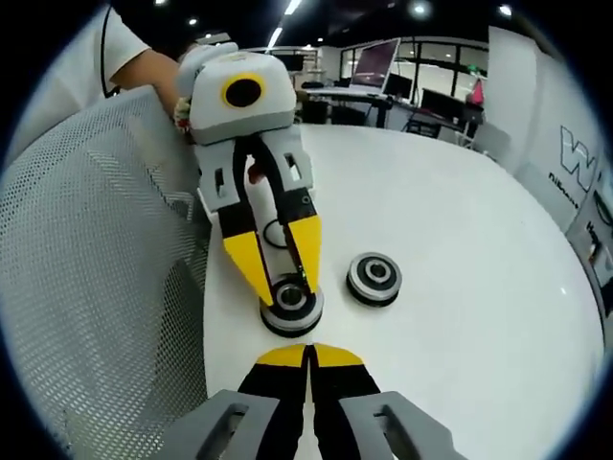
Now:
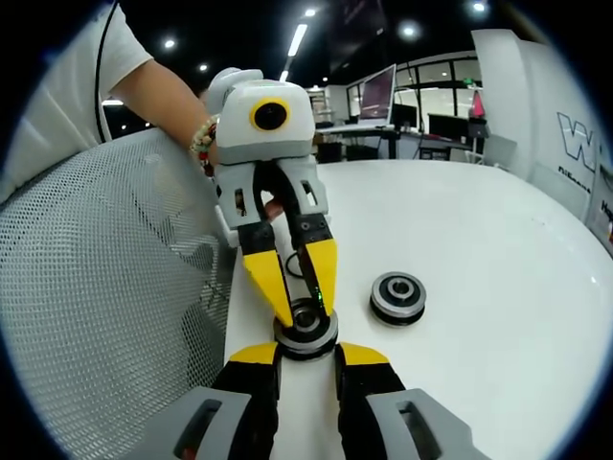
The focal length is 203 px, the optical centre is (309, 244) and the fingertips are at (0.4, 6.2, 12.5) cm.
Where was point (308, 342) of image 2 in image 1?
[294, 320]
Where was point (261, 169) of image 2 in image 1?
[241, 144]
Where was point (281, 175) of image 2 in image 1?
[263, 148]
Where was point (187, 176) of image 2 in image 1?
[167, 135]
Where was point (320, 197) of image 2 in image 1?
[304, 171]
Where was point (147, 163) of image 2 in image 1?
[131, 122]
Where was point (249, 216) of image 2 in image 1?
[229, 196]
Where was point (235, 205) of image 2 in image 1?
[214, 184]
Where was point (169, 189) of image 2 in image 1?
[150, 145]
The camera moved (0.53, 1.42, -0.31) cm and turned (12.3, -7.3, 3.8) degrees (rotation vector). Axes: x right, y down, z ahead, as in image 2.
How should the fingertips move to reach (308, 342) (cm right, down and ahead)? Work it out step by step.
Same point in image 1: (294, 320)
Lens distortion: too large to triangulate
Depth ≈ 10.9 cm
Right of the camera ≈ 0.0 cm
Down from the camera ≈ 5.8 cm
Offset = (right, down, depth) - fingertips = (0.0, 5.8, 10.9) - (0.4, 6.2, 12.5) = (-0.4, -0.4, -1.6) cm
Between the fingers? yes
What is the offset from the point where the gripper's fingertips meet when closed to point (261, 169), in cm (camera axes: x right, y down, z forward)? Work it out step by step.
Same point in image 1: (241, 144)
Lens distortion: too large to triangulate
Depth ≈ 15.6 cm
Right of the camera ≈ -4.0 cm
Down from the camera ≈ -6.2 cm
Offset = (right, down, depth) - fingertips = (-4.0, -6.2, 15.6) - (0.4, 6.2, 12.5) = (-4.4, -12.4, 3.1) cm
Between the fingers? no
